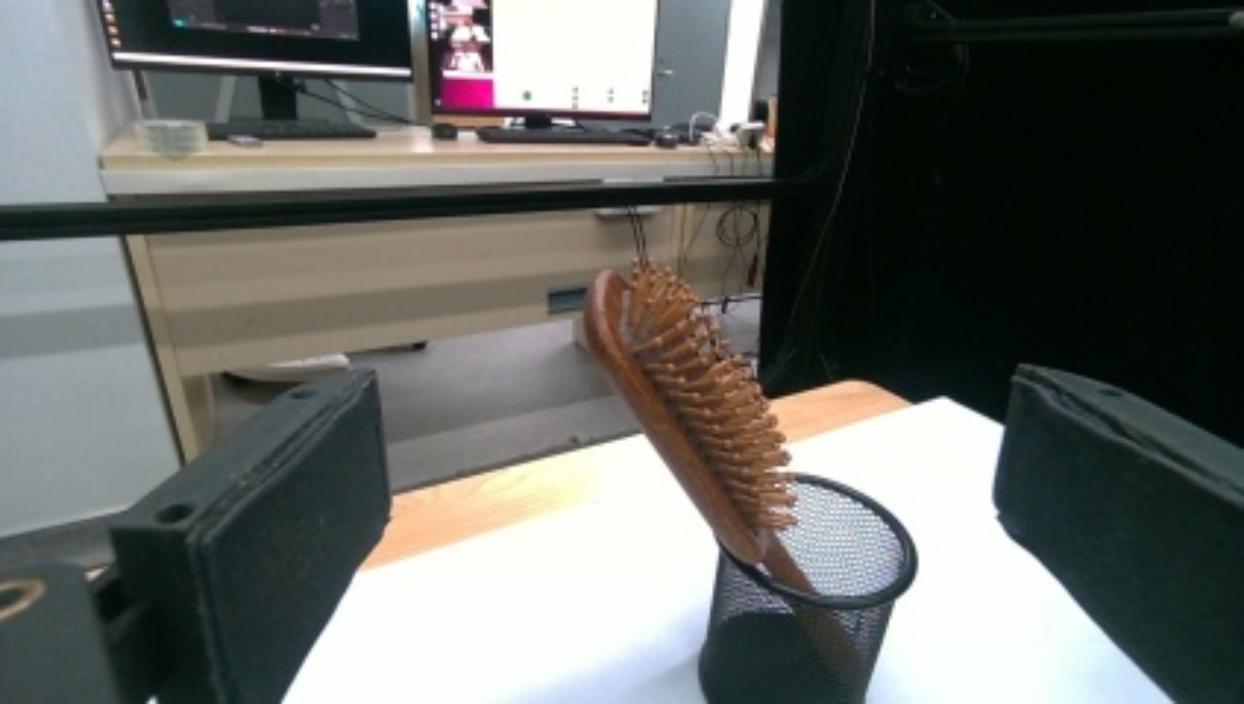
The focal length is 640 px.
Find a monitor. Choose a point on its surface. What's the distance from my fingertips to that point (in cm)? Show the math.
Where the fingertips would meet: at (677, 393), depth ≈ 11.4 cm
Monitor: at (532, 60), depth ≈ 164.2 cm
Forward = object depth - fingertip depth = 164.2 - 11.4 = 152.8 cm
Right of the fingertips ≈ -24.6 cm
Down from the fingertips ≈ -76.2 cm
Distance = √(forward² + right² + down²) = √(152.8² + (-24.6)² + (-76.2)²) = 172.5 cm
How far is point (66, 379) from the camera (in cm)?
111.1
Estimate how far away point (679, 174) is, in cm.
157.5
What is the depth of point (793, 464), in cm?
52.0
